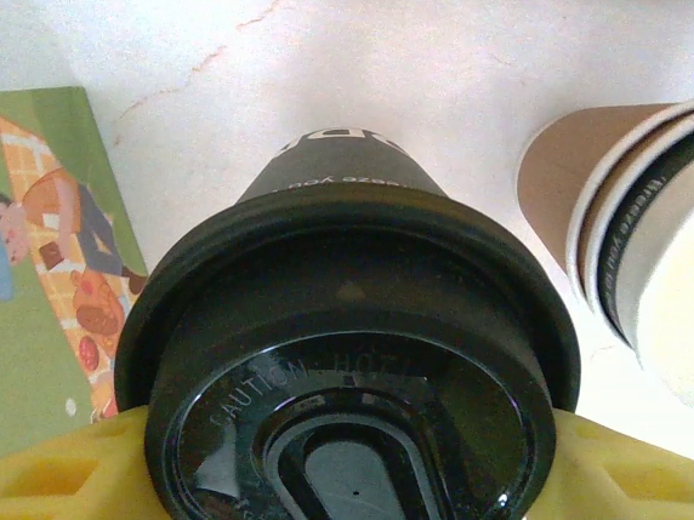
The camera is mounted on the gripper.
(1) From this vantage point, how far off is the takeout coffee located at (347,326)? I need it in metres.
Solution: 0.065 meters
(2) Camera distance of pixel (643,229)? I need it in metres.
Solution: 0.125 meters
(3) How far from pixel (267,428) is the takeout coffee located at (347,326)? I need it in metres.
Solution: 0.024 meters
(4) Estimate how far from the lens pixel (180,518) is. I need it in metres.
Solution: 0.084 meters
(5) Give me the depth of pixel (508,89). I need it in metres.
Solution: 0.223 meters
